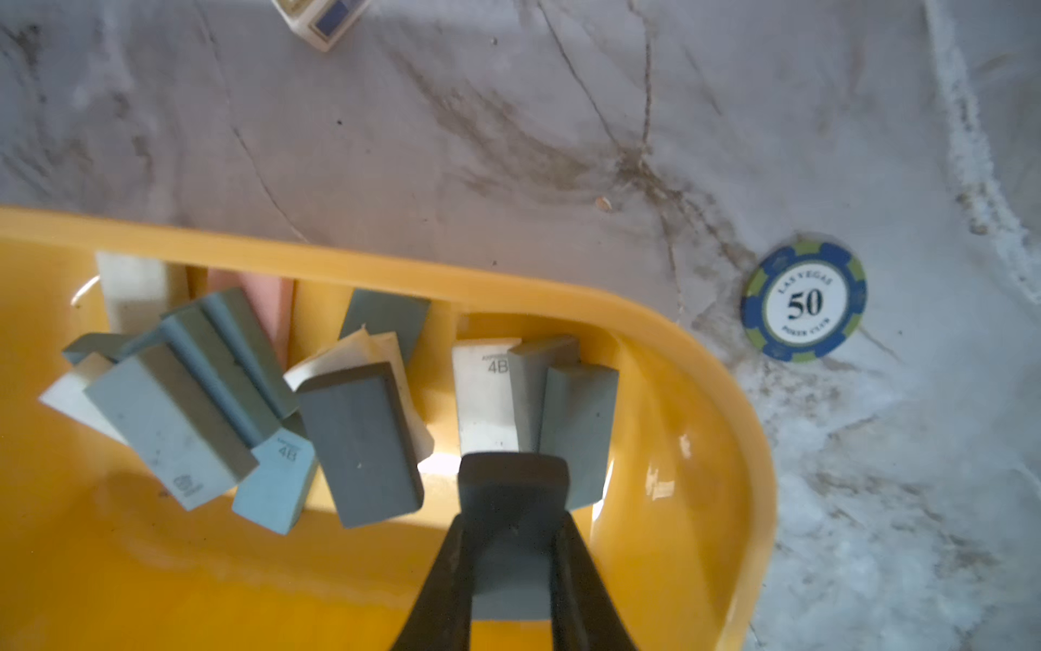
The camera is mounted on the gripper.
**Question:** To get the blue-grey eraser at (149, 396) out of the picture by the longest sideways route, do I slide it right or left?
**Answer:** right

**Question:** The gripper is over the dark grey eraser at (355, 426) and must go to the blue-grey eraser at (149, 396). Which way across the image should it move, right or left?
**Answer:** left

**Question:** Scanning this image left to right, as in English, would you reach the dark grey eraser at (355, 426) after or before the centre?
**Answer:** before

